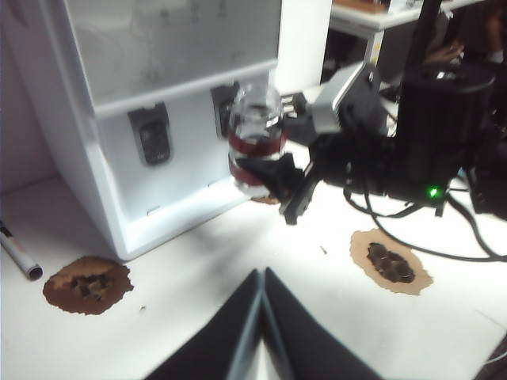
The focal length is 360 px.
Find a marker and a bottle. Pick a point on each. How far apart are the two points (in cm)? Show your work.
Marker: at (30, 268), depth ≈ 46.2 cm
Bottle: at (256, 123), depth ≈ 35.5 cm
Gap across the image ≈ 33.5 cm
Depth gap = 46.2 - 35.5 = 10.7 cm
Total distance = sqrt(gap across the image^2 + depth gap^2) = sqrt(33.5^2 + 10.7^2) = 35.2 cm
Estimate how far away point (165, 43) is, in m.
0.340
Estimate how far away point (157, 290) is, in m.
0.455
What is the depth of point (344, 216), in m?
0.558
